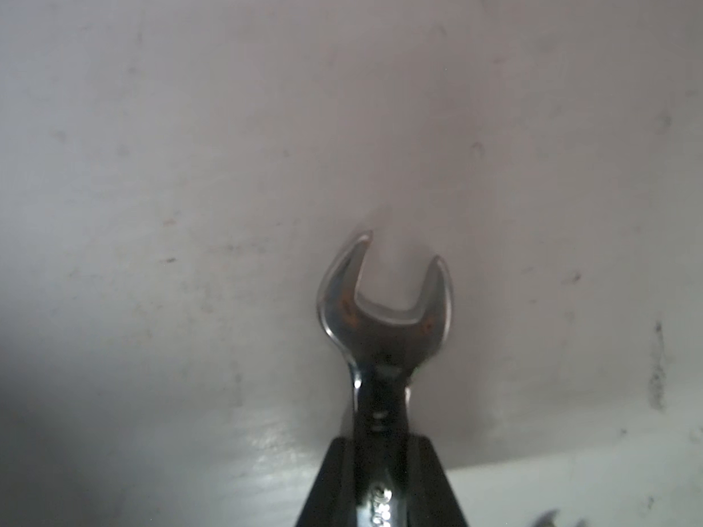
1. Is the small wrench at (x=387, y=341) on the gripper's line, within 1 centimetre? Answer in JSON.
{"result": false}
